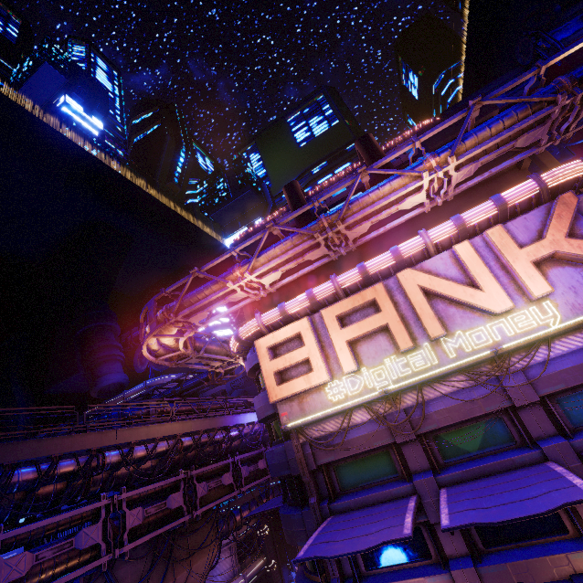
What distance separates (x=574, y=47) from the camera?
10994 mm

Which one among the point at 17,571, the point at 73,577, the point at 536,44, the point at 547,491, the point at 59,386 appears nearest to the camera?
the point at 547,491

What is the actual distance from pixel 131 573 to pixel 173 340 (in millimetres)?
13188

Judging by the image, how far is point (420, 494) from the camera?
12.2 m

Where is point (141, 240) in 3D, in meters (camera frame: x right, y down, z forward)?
(-36.19, -12.27, 70.36)

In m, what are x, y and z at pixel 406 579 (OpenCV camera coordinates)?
(4.59, 11.54, 11.73)

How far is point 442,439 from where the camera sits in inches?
516

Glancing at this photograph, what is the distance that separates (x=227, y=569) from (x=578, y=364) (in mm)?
41376

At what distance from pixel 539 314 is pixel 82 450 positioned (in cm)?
1971

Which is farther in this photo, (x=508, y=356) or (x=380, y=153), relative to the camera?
(x=380, y=153)

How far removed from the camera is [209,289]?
15.4 meters

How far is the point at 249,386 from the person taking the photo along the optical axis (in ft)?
156

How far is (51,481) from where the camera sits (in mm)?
12193

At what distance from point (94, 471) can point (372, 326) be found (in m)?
14.7

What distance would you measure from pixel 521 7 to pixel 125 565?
92821mm

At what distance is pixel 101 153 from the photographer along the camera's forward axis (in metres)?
66.1

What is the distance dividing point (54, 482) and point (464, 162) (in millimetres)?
22240

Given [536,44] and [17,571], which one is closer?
[17,571]

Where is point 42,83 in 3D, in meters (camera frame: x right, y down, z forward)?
(-59.68, -49.87, 70.01)

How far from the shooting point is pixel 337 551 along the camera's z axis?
939 cm

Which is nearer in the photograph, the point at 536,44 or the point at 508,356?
the point at 508,356

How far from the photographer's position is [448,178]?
43.5 feet

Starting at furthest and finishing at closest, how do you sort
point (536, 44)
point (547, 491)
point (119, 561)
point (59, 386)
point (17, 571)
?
point (59, 386), point (536, 44), point (119, 561), point (17, 571), point (547, 491)
